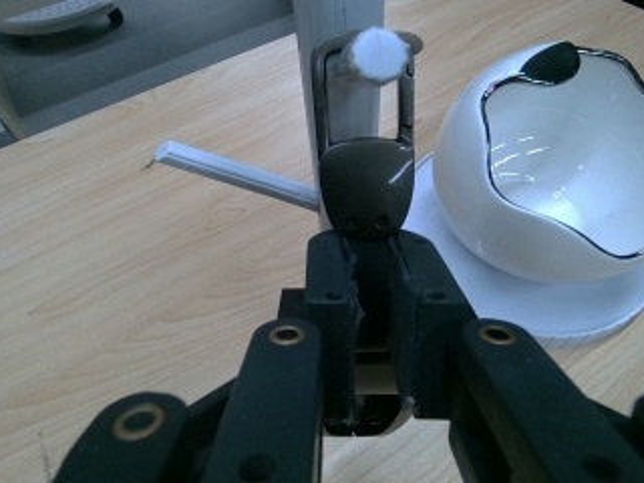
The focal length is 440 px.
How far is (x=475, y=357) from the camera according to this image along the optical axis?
0.226 ft

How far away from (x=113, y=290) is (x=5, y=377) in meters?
0.08

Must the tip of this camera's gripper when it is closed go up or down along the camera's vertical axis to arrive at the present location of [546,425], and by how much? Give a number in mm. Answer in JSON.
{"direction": "down", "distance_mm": 17}

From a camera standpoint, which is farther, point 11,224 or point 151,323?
point 11,224

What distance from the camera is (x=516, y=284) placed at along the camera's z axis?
0.26 metres

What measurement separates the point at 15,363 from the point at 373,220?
25.8cm

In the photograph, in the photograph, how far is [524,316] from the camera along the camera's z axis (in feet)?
0.82

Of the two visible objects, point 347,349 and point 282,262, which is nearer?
point 347,349

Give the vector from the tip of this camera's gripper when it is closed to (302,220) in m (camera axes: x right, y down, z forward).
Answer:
(-0.024, -0.022, 0.200)

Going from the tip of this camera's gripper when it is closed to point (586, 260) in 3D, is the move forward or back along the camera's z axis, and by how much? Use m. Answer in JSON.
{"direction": "forward", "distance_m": 0.091}

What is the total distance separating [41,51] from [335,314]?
5.959ft

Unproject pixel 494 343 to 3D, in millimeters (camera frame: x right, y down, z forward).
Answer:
(28, 17, 72)

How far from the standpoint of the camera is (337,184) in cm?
10.8

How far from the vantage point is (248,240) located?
0.30 meters

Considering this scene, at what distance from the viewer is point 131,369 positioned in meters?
0.25

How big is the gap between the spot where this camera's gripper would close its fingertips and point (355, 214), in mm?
14

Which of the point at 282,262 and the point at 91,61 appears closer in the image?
the point at 282,262

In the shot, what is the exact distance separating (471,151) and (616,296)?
13.1 centimetres

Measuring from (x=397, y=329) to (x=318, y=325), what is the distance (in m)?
0.02

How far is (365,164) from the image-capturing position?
0.11 meters

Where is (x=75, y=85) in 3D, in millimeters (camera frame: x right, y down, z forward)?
(-772, -489, 1349)

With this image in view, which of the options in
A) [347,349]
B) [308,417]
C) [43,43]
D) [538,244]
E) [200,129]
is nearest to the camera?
[308,417]

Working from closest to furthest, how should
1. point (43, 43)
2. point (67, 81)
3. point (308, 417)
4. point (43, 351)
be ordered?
point (308, 417), point (43, 351), point (67, 81), point (43, 43)

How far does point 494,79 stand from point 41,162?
13.74 inches

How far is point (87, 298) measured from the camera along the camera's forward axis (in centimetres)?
28.1

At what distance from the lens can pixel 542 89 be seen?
266 millimetres

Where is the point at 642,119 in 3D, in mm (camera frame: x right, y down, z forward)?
(181, -69, 245)
